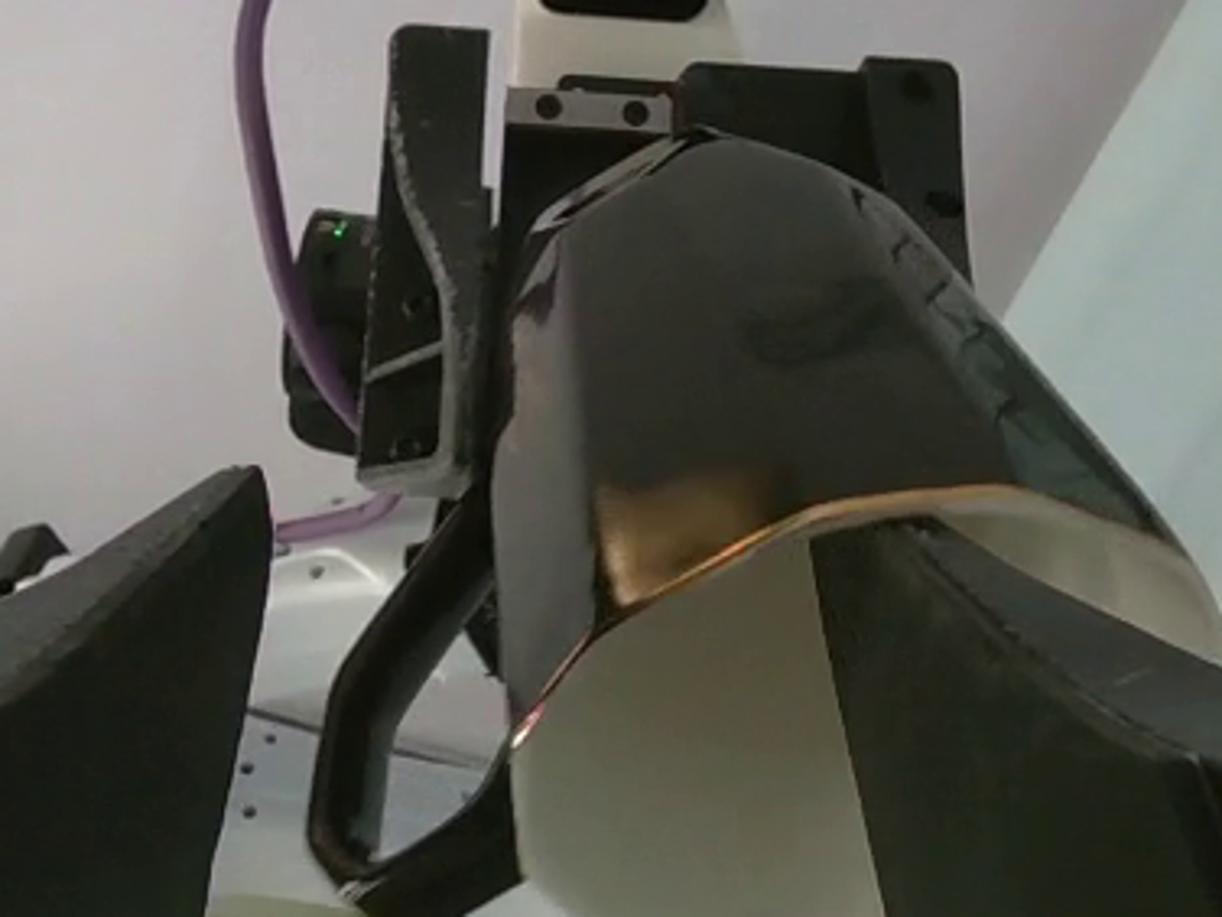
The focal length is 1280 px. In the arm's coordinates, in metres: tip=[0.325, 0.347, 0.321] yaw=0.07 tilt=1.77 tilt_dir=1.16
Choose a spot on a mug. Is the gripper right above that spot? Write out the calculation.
Mug: at (749, 365)
Spot straight below the gripper: (559, 493)
Gap right in the image ~ 0.022 m
Gap up in the image ~ 0.007 m
Image right, in the arm's axes = (cos(yaw), sin(yaw)) = (cos(0.07), sin(0.07)) = (0.998, 0.070)
Image up, in the arm's axes = (-sin(yaw), cos(yaw)) = (-0.070, 0.998)
Move = gap right * image right + gap up * image up = 0.022 * (0.998, 0.070) + 0.007 * (-0.070, 0.998) = (0.021, 0.009) m
New position = tip + move = (0.325, 0.347) + (0.021, 0.009) = (0.346, 0.356) m
Distance to move = sqrt(0.021**2 + 0.009**2) = 0.023 m
Lined up (within 0.02 m)? 0.023 >= 0.02, so no
